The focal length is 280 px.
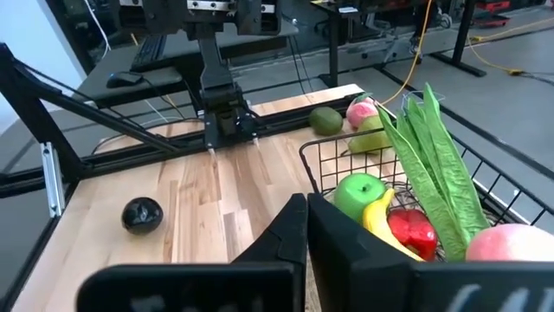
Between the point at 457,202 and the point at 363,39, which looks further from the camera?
the point at 363,39

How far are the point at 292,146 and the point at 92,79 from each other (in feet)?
2.661

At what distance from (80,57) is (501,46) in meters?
4.858

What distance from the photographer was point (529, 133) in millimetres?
2018

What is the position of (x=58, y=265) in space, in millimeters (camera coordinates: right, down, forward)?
(-366, 178, 452)

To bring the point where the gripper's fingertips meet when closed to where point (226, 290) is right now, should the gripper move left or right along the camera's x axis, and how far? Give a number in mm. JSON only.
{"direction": "left", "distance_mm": 18}

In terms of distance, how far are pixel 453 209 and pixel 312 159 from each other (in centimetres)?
30.4

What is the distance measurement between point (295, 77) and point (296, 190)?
111.29 inches

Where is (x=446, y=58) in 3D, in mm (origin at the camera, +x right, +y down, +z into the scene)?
(1908, -1139, 3252)

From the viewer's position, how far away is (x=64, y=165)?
1.977 ft

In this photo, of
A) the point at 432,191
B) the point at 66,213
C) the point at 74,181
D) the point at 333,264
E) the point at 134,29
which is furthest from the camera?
the point at 74,181

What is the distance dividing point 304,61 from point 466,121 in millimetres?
2011

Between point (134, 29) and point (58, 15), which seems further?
point (58, 15)

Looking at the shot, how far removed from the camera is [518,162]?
180.0 centimetres

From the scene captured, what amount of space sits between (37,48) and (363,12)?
10.147 feet

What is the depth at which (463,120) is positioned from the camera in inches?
88.47

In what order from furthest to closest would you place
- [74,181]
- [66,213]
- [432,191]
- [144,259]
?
1. [74,181]
2. [66,213]
3. [144,259]
4. [432,191]

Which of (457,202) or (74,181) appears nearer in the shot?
(457,202)

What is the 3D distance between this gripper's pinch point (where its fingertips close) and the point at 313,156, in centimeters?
50.0

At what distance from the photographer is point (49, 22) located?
2.802 m

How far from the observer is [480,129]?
2117 mm

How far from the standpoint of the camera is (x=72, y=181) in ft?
2.051

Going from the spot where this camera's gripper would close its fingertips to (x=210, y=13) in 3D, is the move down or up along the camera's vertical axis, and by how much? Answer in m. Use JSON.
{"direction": "up", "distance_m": 0.187}

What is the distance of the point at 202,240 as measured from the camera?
1.514 feet

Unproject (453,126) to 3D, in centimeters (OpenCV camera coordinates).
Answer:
(135.3, -23.8, 221.5)

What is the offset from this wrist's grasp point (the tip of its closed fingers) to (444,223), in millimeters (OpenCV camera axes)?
(188, 64, 233)

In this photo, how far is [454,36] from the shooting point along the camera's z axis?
3.480 metres
